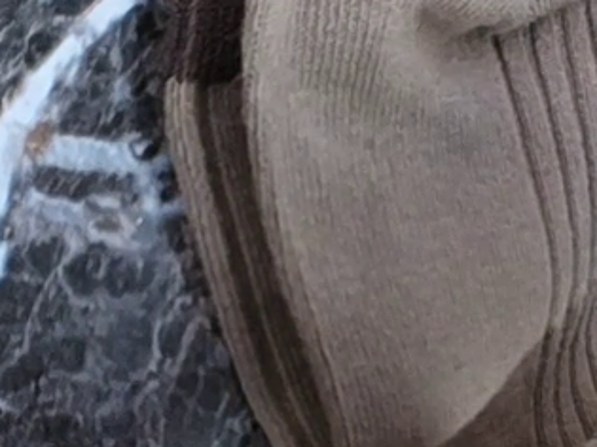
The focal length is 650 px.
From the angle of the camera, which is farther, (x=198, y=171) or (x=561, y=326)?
(x=561, y=326)

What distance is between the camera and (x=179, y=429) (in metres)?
0.081

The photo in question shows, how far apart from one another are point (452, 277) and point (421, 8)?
1.52 inches

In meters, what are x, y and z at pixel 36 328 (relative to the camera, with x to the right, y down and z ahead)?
(-0.030, 0.012, 0.071)

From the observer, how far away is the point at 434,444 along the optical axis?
0.306 ft

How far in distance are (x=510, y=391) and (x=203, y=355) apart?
0.052 m

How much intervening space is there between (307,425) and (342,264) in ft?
0.077

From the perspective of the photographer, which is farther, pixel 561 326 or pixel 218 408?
pixel 561 326

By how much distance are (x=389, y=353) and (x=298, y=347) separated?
0.042ft

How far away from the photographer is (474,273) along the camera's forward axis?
95mm

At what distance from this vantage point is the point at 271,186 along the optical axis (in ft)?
0.256

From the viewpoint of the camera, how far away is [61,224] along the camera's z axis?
0.235 ft

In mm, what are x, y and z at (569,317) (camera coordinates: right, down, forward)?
(48, 17, 107)

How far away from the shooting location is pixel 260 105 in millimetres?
75

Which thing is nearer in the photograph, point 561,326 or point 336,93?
point 336,93

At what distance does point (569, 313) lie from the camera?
107 mm

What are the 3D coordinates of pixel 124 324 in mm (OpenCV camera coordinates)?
(-21, 12, 76)

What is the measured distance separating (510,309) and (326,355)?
35 mm

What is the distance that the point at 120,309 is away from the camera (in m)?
0.076

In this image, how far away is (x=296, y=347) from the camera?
0.084 metres

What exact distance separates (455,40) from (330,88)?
2.4 cm
